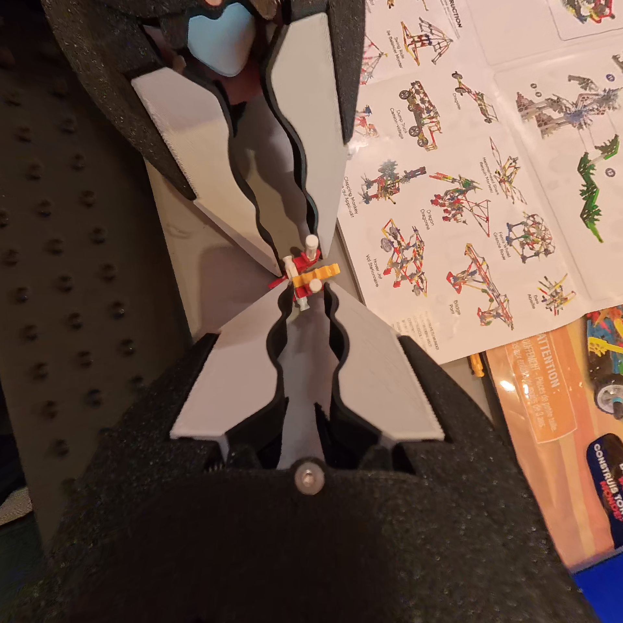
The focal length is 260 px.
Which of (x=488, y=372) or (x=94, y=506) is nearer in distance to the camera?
(x=94, y=506)

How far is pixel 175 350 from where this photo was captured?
0.507 ft

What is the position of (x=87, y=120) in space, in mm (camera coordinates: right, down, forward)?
(-131, -111, 152)

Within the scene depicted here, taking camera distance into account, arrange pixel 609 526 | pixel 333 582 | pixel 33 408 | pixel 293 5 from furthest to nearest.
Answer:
pixel 609 526, pixel 33 408, pixel 293 5, pixel 333 582

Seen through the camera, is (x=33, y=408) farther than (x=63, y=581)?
Yes

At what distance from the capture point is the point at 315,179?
12.4cm

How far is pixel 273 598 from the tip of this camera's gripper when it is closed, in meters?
0.128

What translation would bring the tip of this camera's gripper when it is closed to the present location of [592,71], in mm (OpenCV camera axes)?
(208, -164, 42)

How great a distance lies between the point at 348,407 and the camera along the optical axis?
0.070m

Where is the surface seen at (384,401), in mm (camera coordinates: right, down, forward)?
(20, 25, 71)

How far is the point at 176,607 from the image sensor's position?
3.7 cm

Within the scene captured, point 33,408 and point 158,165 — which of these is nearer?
point 158,165

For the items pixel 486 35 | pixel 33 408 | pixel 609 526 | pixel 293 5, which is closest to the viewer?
pixel 293 5

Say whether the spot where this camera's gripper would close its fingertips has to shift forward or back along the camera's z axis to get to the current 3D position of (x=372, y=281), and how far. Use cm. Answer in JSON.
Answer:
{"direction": "forward", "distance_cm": 1.9}

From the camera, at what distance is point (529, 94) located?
0.622ft

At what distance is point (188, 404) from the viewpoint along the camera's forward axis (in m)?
0.070

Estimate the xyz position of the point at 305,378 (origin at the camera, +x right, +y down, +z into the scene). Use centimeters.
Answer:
(-0.4, 4.5, 17.4)

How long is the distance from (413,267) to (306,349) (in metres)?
0.089

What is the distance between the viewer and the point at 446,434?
0.064 metres

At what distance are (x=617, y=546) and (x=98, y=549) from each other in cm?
28.6

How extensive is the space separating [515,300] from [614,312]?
3.50 inches

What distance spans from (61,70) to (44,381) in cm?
17.9

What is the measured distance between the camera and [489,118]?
18.0cm

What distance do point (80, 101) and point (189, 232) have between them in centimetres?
9.1

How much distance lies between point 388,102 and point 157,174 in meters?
0.161

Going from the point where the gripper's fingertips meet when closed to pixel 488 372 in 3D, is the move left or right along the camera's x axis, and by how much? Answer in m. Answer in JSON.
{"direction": "right", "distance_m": 0.118}

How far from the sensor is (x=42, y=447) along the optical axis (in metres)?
0.141
